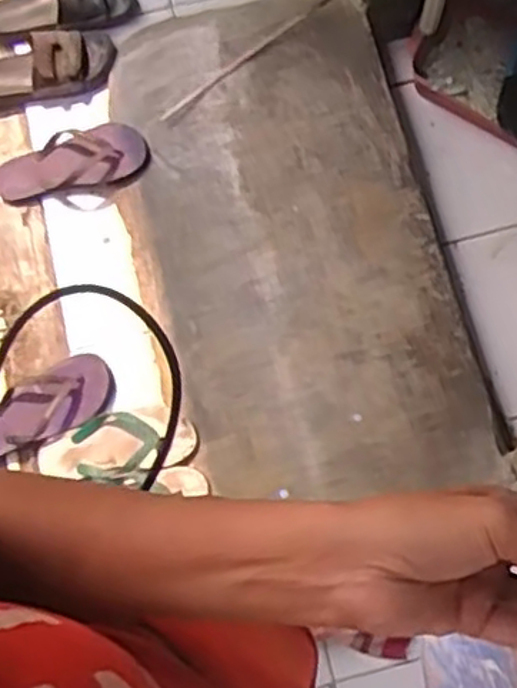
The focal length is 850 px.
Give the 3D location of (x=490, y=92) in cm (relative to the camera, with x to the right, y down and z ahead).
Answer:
(42.5, -46.3, 151.0)

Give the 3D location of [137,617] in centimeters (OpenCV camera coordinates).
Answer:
(-5.3, 12.0, 39.4)

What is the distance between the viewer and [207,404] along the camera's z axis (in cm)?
139.4

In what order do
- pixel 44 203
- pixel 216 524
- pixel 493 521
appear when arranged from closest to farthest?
pixel 493 521 → pixel 216 524 → pixel 44 203

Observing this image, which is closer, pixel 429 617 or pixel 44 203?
pixel 429 617

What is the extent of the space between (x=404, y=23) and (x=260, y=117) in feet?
1.09

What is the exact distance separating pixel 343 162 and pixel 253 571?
3.703 ft

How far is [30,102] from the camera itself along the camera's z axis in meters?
1.52

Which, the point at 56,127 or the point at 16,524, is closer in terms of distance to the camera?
the point at 16,524

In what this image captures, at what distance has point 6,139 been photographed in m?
1.56

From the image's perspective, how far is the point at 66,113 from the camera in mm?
1514

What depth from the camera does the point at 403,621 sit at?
353 mm

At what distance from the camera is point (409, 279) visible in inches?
53.39

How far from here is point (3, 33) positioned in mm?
1593

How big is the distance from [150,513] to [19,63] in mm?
1364

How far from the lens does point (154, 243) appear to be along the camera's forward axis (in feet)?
4.89

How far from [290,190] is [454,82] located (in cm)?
41.5

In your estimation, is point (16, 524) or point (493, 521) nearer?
point (493, 521)

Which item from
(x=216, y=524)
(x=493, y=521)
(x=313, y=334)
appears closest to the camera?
(x=493, y=521)

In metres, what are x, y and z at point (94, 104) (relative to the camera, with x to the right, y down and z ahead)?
(-0.287, -0.426, 1.516)

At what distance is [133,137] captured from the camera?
1498 millimetres

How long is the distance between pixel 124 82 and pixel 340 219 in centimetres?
48.0

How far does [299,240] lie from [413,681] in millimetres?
706
